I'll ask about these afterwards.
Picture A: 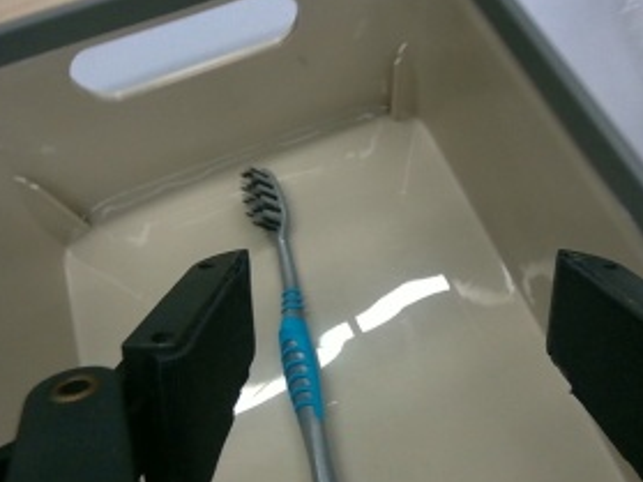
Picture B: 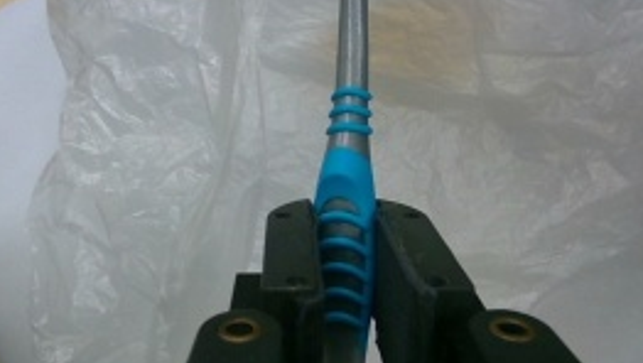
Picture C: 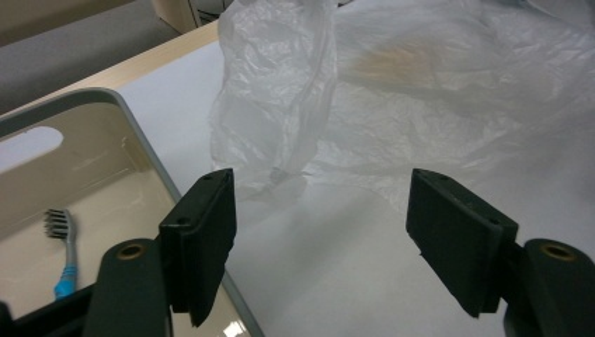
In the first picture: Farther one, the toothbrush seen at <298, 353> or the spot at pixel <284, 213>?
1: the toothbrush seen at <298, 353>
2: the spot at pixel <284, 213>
2: the spot at pixel <284, 213>

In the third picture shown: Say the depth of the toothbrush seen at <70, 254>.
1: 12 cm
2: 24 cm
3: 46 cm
2: 24 cm

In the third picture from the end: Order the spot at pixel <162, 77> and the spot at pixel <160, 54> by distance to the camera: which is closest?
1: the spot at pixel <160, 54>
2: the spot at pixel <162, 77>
2: the spot at pixel <162, 77>

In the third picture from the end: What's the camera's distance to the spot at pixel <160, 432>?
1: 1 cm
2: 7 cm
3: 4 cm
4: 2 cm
2: 7 cm

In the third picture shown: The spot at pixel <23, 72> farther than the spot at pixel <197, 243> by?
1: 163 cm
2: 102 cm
1: 163 cm

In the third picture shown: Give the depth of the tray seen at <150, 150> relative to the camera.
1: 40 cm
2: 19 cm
2: 19 cm

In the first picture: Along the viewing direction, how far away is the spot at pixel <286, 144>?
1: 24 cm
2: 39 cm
1: 24 cm

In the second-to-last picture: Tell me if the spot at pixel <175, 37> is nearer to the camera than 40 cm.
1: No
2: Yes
2: Yes

